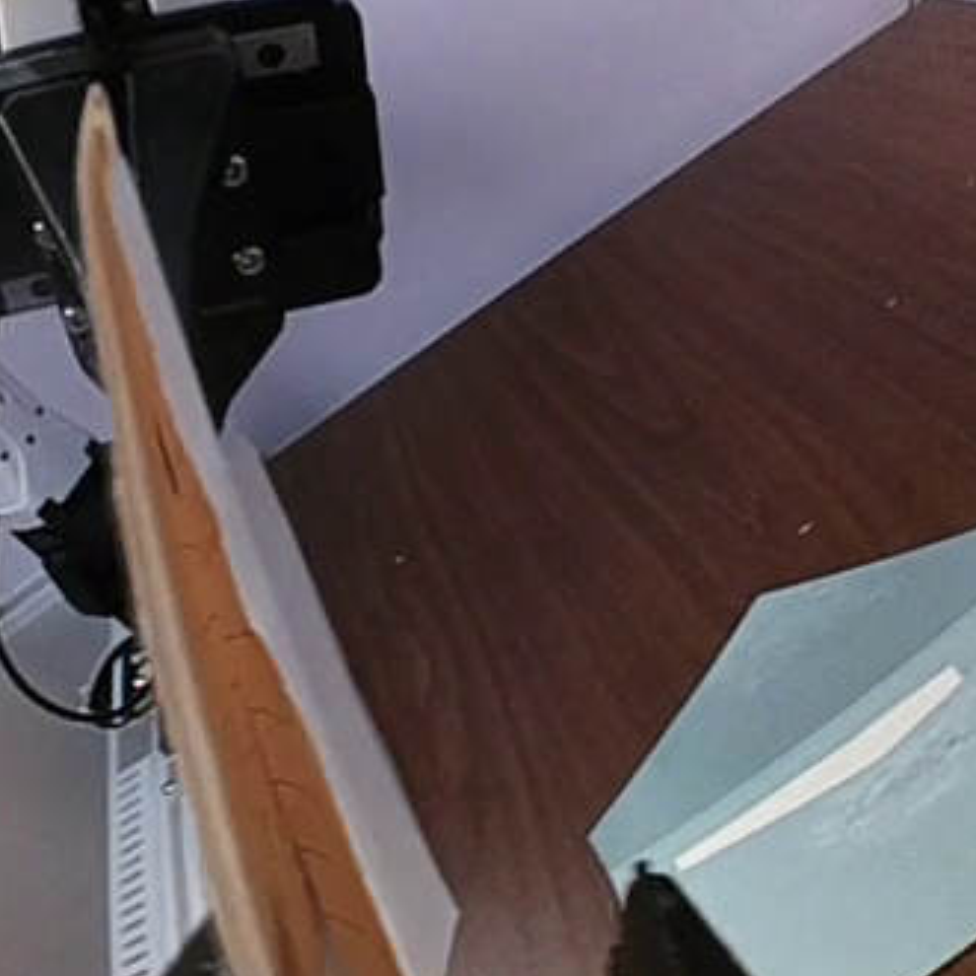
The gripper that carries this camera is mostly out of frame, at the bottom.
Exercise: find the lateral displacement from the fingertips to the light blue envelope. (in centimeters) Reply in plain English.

17.6 cm to the right.

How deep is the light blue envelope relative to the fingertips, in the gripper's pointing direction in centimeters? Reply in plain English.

The light blue envelope is 18.9 cm ahead.

